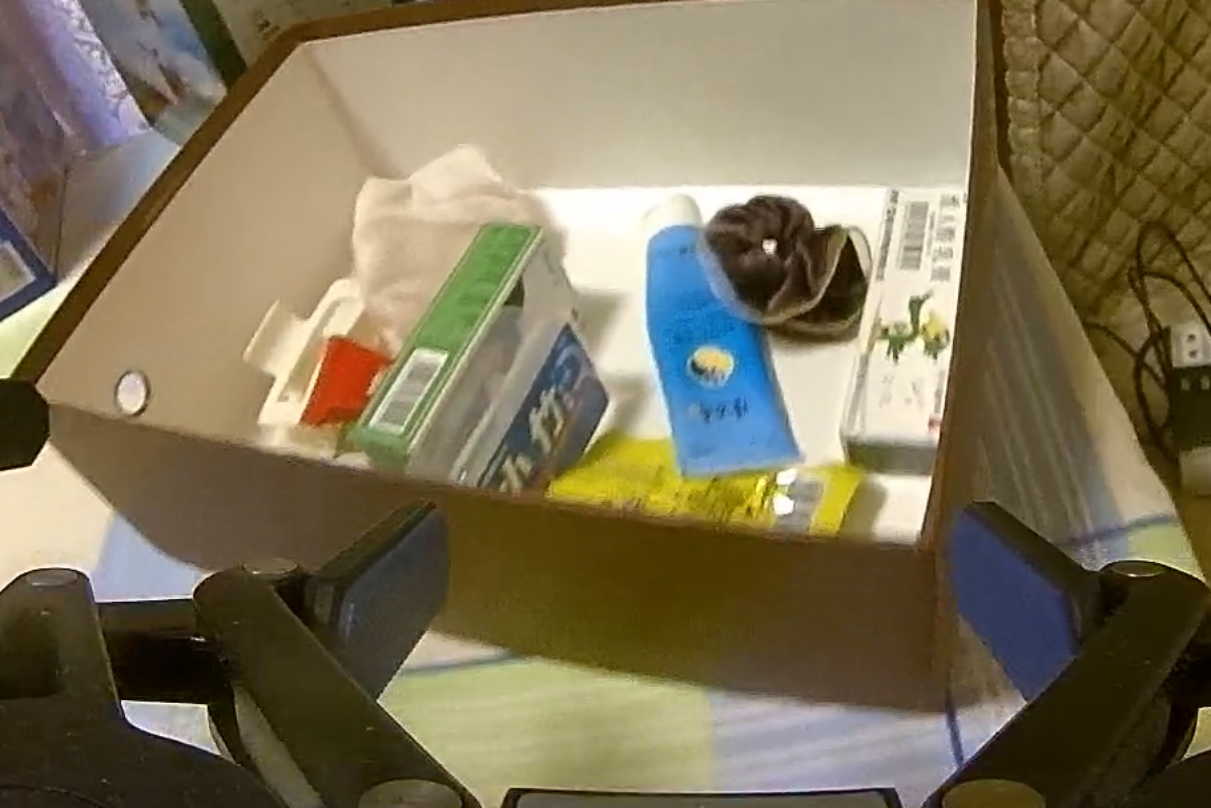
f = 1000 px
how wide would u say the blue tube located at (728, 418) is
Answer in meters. Around 0.042m
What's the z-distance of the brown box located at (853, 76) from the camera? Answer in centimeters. Around 41.0cm
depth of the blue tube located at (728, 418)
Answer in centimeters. Around 37.1cm
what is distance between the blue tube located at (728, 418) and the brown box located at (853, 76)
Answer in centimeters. Around 15.2cm
